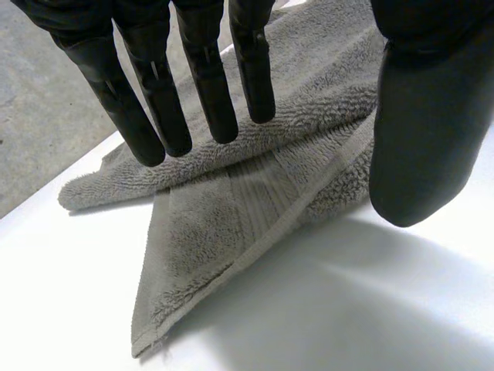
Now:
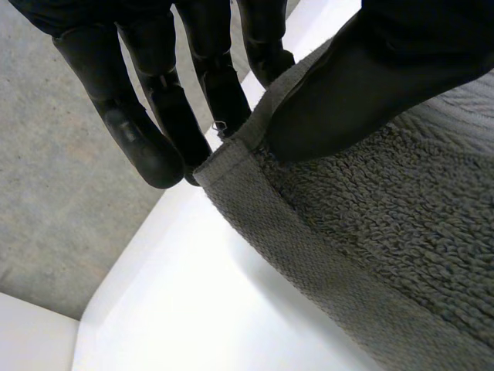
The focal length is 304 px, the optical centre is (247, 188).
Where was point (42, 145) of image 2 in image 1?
out of view
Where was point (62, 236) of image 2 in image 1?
out of view
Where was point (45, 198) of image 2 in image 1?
out of view
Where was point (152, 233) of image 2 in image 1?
out of view
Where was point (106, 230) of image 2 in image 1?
out of view
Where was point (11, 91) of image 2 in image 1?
out of view
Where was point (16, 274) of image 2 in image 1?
out of view
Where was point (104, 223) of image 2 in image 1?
out of view
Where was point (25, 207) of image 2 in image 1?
out of view
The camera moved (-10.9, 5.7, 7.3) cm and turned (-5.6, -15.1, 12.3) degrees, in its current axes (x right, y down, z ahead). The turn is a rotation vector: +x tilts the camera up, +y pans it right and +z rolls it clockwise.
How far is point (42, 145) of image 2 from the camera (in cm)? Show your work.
Same point in image 1: out of view, so can't triangulate
Estimated depth ≈ 48.1 cm
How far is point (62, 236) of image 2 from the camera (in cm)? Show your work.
Same point in image 1: out of view, so can't triangulate
Estimated depth ≈ 51.5 cm
